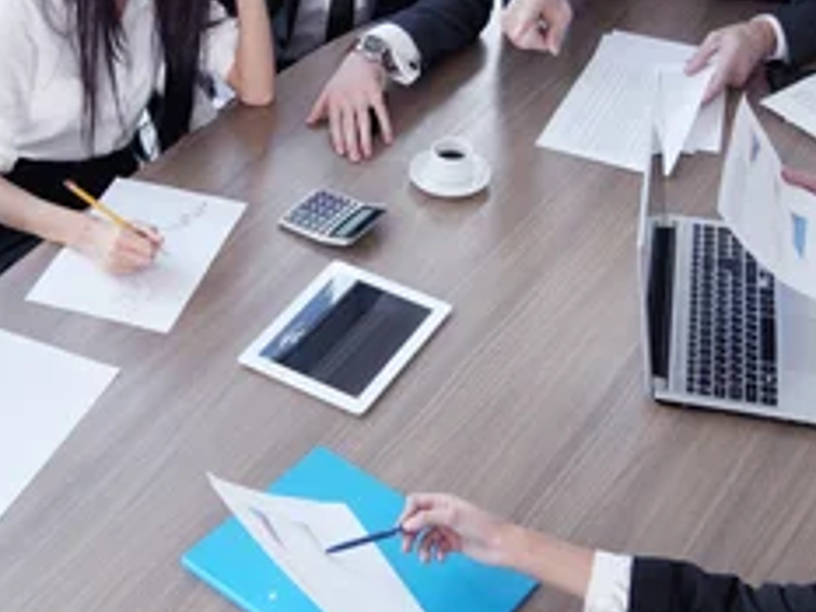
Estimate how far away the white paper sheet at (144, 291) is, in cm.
163.6
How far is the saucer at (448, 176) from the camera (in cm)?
179.3
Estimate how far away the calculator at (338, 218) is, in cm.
171.4
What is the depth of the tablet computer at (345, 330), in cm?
152.7
